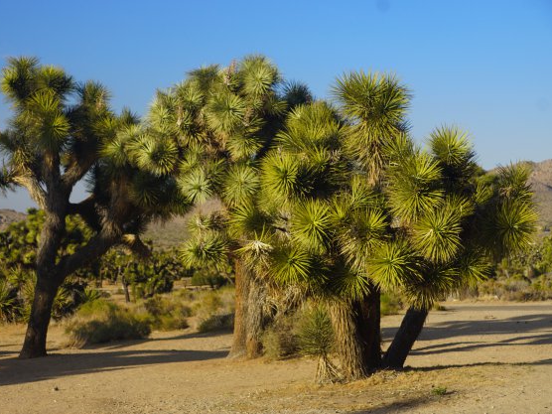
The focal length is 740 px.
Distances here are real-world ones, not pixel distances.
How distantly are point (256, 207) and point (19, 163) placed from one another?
27.9 feet

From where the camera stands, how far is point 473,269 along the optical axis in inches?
422

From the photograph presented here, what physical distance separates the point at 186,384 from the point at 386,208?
16.8 feet

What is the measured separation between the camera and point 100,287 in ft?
156

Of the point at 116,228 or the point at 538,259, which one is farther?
the point at 538,259

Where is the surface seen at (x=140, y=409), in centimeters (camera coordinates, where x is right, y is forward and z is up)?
(-200, 1086, -299)

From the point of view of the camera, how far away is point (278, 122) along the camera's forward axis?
16.0m

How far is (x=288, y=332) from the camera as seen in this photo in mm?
16271

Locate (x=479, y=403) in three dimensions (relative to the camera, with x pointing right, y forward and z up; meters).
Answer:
(2.62, 9.54, -2.54)

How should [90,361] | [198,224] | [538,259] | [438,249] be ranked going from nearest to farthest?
[438,249] → [198,224] → [90,361] → [538,259]

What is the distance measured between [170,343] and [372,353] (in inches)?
411

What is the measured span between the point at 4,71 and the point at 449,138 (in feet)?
37.1

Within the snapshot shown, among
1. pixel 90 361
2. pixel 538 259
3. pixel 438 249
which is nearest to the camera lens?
pixel 438 249

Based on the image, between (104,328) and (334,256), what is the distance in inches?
499

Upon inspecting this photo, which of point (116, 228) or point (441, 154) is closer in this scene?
point (441, 154)

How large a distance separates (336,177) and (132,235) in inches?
330

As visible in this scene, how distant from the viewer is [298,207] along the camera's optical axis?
1090 centimetres

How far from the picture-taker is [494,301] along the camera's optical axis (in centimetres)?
3389

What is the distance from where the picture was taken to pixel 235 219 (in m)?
11.8

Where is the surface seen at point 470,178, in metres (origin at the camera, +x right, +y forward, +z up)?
(3.05, 11.63, 0.45)

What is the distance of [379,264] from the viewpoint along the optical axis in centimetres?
1029

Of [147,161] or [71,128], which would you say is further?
[71,128]

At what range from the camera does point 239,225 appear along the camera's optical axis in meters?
11.7
